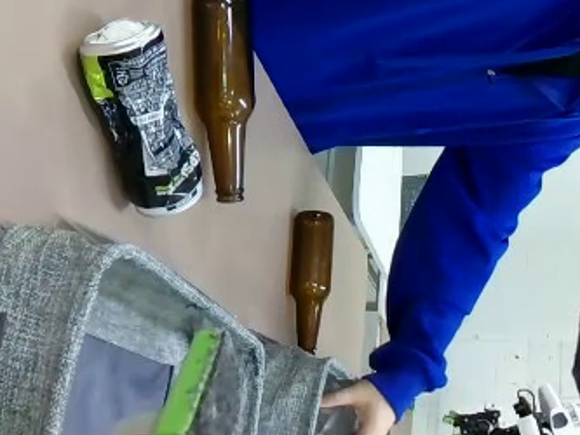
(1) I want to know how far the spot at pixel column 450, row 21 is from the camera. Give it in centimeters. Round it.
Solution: 68
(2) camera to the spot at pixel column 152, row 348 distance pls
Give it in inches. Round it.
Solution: 19
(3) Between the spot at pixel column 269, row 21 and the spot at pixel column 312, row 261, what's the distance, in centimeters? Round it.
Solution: 31
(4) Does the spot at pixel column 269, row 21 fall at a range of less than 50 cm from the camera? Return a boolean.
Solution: False
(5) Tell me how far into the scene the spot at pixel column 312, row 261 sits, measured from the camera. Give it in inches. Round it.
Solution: 32
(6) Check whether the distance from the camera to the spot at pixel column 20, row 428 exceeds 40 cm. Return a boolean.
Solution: False
